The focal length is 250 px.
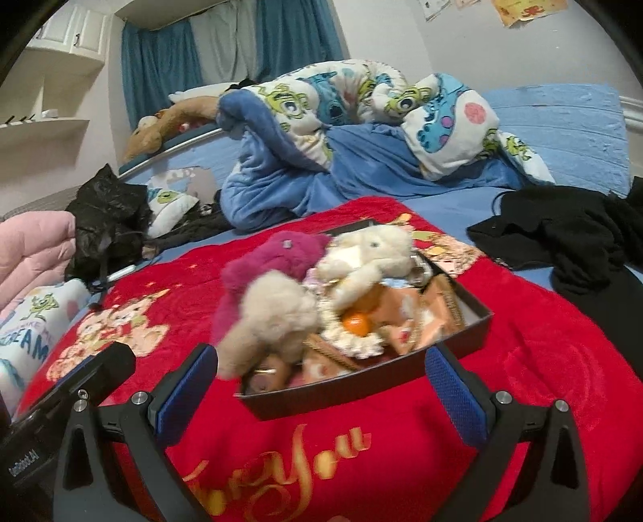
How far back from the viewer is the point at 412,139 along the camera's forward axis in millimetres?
700

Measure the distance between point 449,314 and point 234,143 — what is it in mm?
1259

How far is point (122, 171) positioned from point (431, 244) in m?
1.623

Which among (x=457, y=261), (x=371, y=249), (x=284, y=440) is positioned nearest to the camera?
(x=284, y=440)

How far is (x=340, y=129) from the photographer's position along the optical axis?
79.6 centimetres

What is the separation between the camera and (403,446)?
127mm

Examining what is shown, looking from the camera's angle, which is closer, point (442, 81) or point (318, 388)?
point (318, 388)

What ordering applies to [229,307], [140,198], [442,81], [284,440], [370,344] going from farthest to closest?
[140,198], [442,81], [229,307], [370,344], [284,440]

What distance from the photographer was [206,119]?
1.015m

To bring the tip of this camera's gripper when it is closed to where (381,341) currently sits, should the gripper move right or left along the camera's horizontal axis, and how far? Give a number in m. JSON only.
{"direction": "right", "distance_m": 0.048}

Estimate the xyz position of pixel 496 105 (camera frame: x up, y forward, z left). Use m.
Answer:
(0.665, 0.624, -0.702)

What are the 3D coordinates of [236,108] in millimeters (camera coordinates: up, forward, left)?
(549, 663, 278)

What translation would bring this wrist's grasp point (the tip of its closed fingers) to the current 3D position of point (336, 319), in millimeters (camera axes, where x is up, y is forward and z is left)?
(-3, 76, -13)

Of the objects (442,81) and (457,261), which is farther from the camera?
(442,81)

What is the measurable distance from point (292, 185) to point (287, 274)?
1.912 feet

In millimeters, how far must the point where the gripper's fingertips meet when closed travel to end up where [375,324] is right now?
67

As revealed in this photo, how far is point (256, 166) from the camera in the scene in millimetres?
750

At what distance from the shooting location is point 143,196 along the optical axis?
102.1 centimetres

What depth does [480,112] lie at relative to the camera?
1.768 ft

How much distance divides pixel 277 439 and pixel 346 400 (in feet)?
0.205

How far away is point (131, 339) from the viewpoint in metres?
0.326

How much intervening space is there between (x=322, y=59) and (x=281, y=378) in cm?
198.0

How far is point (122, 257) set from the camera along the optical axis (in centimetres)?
77.9

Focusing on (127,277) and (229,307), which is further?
(127,277)

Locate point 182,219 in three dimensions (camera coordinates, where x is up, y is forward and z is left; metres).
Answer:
(0.269, 1.096, 0.696)

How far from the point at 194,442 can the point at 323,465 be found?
0.379 feet

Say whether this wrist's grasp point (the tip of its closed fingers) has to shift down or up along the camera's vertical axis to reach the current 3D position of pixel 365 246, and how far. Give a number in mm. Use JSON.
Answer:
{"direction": "up", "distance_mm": 61}
